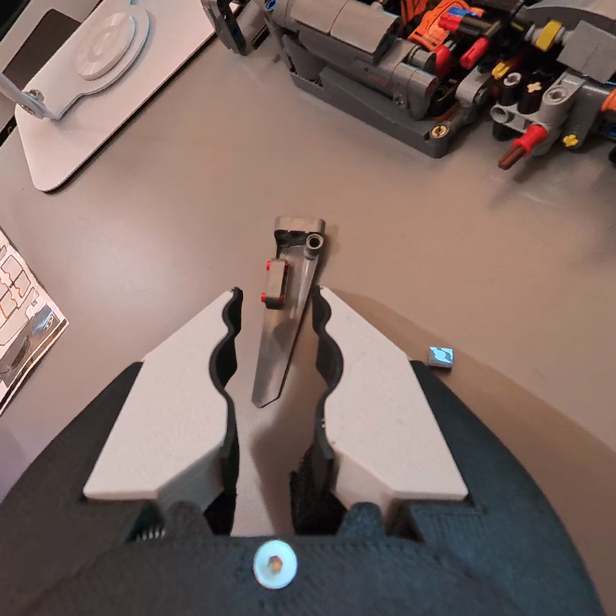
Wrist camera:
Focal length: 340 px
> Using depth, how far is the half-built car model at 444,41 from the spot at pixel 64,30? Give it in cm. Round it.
40 centimetres
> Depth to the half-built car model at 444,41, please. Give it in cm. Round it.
15 centimetres
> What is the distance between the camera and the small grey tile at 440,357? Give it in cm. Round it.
13 centimetres
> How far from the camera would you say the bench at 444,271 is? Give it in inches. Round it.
6 inches
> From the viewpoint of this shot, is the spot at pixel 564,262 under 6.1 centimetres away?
no
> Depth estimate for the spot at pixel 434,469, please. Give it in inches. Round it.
3 inches
